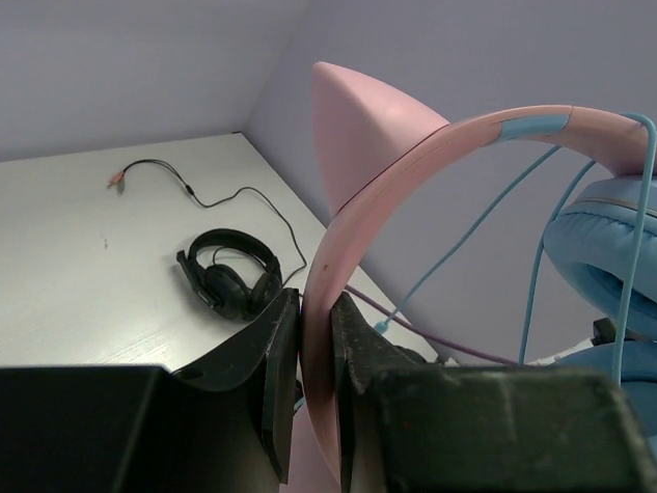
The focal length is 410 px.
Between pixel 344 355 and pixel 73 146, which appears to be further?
pixel 73 146

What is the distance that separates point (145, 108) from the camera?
0.734 m

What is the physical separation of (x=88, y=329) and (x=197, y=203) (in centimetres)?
31.7

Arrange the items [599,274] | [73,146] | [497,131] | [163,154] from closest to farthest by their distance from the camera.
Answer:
[497,131]
[599,274]
[73,146]
[163,154]

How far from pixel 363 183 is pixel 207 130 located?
0.876 meters

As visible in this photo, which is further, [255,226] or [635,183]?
[255,226]

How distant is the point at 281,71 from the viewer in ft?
2.938

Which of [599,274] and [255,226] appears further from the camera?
[255,226]

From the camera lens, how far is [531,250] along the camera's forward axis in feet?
2.382

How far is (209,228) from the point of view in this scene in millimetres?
747

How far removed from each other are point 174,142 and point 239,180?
0.149 m

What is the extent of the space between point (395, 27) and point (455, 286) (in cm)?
50.9

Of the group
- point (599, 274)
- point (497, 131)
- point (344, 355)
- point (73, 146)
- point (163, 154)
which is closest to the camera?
point (344, 355)

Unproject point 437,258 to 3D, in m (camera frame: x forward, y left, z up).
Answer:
(0.834, -0.224, -0.026)

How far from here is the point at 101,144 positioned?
72.7 cm

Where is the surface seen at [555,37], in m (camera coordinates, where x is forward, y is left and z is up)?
(0.612, -0.344, 0.316)

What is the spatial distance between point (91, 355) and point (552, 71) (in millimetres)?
775

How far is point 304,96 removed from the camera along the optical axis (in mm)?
885

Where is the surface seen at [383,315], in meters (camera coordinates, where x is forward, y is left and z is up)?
(0.862, -0.117, -0.146)

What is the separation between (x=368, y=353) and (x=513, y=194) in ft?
2.342

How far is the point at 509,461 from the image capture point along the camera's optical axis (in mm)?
29

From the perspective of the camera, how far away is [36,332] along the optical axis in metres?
0.489

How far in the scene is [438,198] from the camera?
0.795 m
